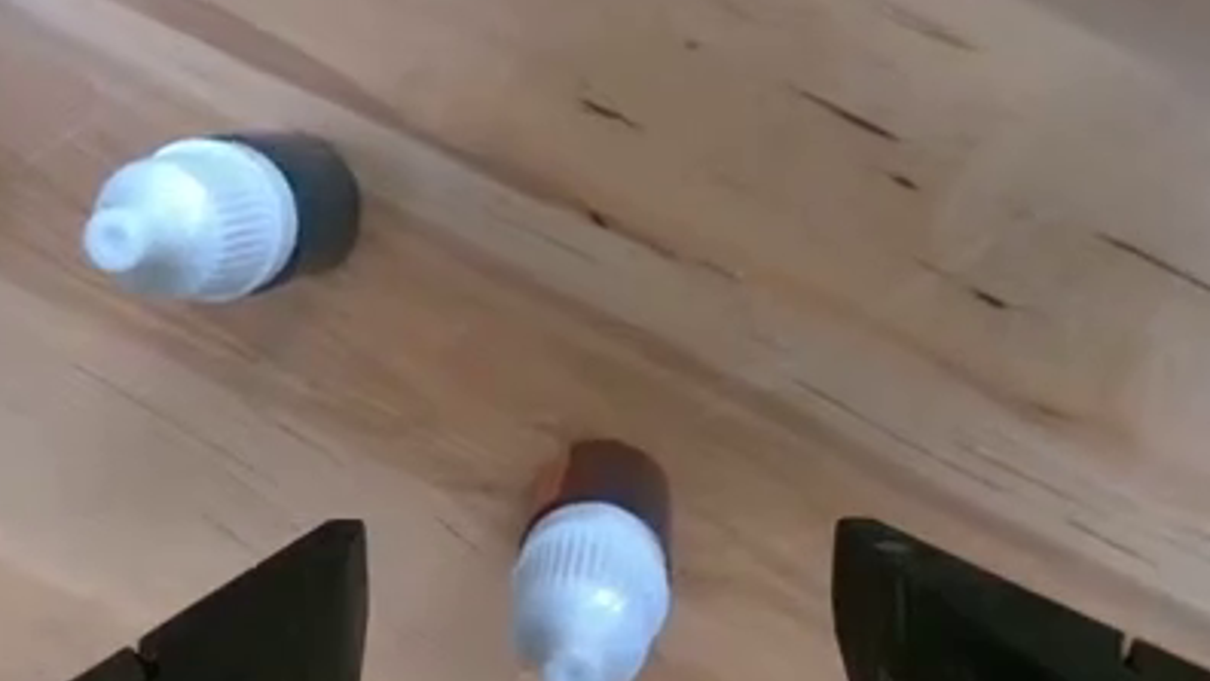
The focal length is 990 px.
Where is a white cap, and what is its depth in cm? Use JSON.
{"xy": [594, 581], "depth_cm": 10.4}
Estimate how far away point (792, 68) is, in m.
0.122
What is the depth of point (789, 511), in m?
0.136
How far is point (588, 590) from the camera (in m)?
0.103
